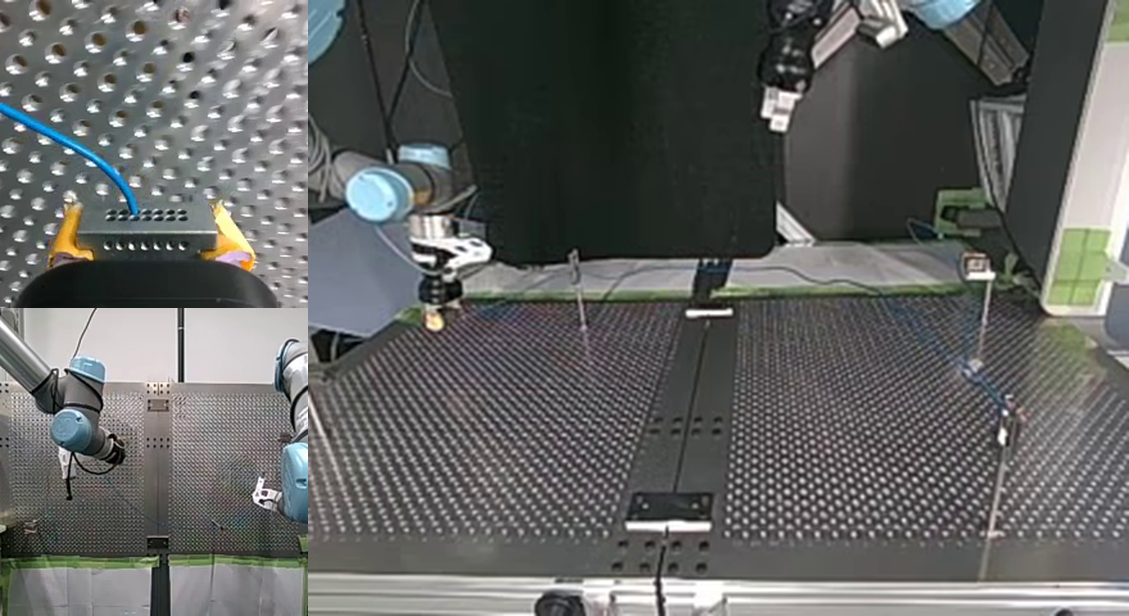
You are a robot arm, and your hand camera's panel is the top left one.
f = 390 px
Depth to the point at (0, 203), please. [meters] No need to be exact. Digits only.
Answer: 0.23
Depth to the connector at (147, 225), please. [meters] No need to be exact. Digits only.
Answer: 0.11
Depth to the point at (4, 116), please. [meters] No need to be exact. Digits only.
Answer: 0.20
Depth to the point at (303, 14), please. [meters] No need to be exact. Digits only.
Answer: 0.18
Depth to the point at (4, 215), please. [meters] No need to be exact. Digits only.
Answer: 0.23
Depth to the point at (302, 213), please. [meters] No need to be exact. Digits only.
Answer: 0.24
